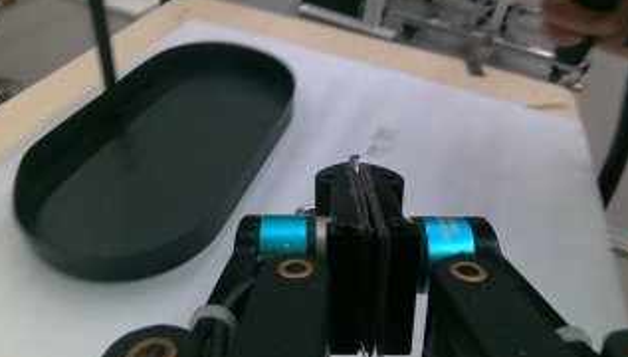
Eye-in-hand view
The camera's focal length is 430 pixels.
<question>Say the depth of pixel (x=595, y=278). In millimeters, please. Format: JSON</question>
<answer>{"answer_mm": 335}</answer>
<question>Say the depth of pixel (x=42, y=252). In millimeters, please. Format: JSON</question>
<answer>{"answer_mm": 273}</answer>
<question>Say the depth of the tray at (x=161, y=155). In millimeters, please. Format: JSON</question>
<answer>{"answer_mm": 375}</answer>
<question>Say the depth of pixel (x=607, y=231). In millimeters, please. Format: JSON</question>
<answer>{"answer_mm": 376}</answer>
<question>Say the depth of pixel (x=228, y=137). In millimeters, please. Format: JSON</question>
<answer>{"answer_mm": 404}</answer>
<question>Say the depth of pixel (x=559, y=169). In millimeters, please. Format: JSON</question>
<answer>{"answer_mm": 431}</answer>
